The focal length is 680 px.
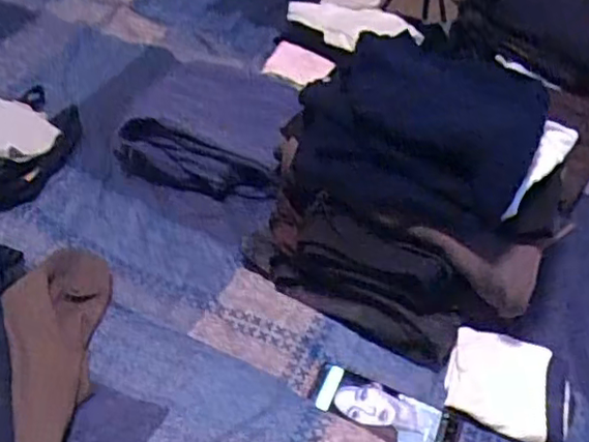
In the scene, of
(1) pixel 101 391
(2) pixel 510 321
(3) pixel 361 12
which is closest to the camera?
(1) pixel 101 391

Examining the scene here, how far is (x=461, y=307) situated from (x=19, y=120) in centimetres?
70.4

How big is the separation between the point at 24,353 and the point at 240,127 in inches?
18.34

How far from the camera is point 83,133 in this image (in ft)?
3.465

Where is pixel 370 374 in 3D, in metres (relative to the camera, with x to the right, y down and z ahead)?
(0.086, 0.175, 0.793)

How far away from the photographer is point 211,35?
1.292 metres

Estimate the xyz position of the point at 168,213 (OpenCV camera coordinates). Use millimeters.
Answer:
(-180, -10, 960)

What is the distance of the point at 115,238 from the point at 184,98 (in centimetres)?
25.7

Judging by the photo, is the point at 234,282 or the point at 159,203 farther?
the point at 159,203

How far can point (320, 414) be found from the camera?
690 millimetres

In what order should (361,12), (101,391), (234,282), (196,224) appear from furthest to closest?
(361,12) > (196,224) > (234,282) > (101,391)

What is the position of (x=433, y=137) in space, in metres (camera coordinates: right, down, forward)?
(0.151, -0.092, 0.758)

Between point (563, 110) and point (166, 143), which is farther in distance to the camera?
point (563, 110)

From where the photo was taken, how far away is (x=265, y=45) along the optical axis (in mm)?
1297

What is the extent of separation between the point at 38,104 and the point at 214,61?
1.042 ft

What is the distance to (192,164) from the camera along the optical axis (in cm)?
98.0

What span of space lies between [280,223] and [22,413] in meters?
0.371

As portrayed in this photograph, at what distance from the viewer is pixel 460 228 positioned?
76.8cm

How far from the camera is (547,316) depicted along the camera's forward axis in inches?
32.65

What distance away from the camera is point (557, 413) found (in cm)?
77.1

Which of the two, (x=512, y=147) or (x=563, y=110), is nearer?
(x=512, y=147)

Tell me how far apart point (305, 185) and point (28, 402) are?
1.278 feet

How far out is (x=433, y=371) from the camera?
0.798 metres
